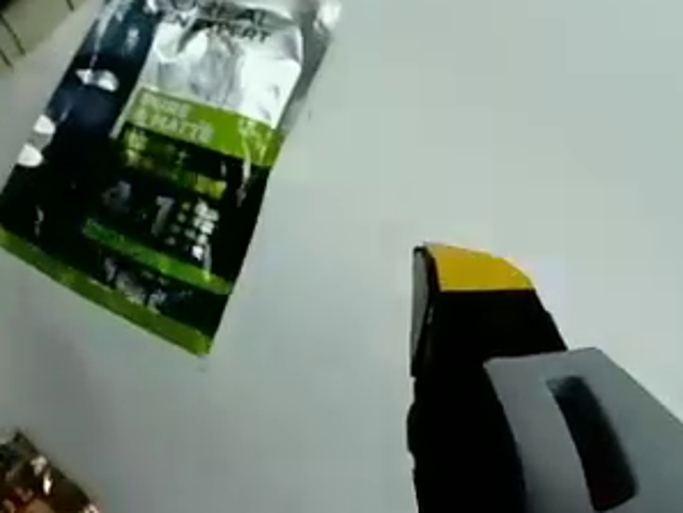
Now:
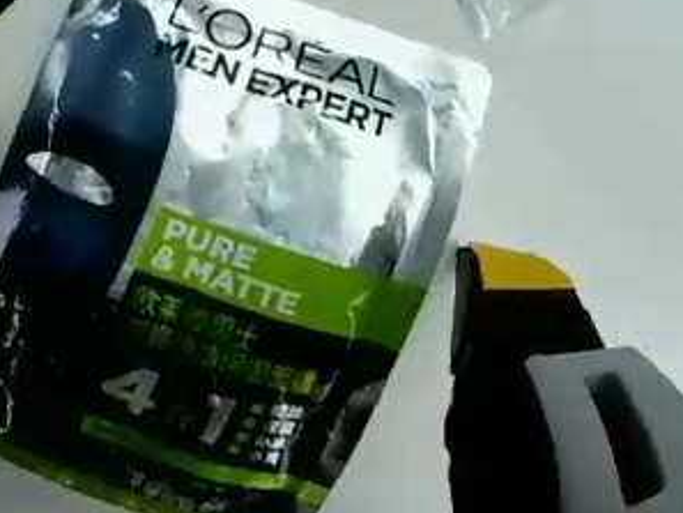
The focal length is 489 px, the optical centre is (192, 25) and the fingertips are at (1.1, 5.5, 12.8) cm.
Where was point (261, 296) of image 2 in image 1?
[191, 131]
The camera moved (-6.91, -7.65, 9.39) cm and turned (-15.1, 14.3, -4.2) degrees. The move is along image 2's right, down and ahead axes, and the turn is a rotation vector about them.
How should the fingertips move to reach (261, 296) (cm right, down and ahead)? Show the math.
In image 1: (191, 131)
Lens distortion: too large to triangulate
Depth by eye ~ 10.5 cm
Right of the camera ~ 1.7 cm
Down from the camera ~ 6.6 cm
From the fingertips = (right, down, depth) - fingertips = (1.7, 6.6, 10.5) - (1.1, 5.5, 12.8) = (0.6, 1.1, -2.3) cm
Between the fingers? maybe
